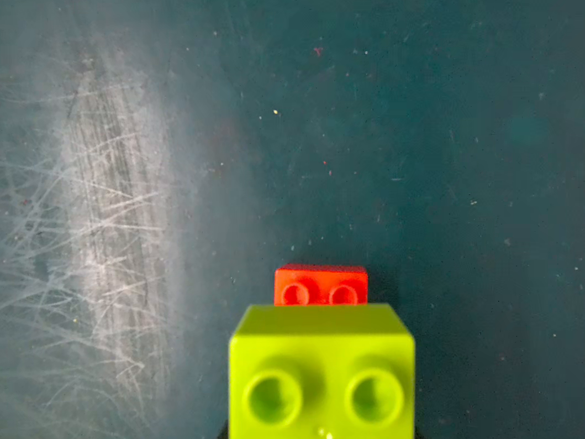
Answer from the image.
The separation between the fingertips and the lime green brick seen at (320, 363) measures 0.038 m.
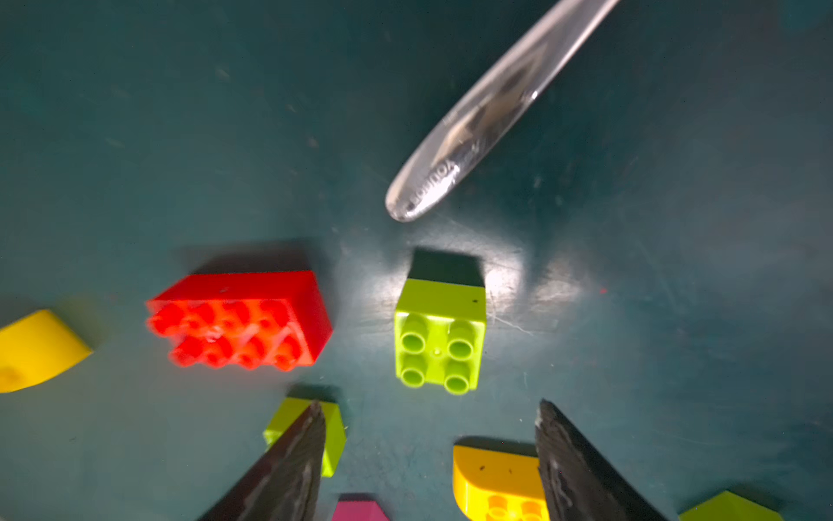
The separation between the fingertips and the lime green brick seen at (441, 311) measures 0.034 m.
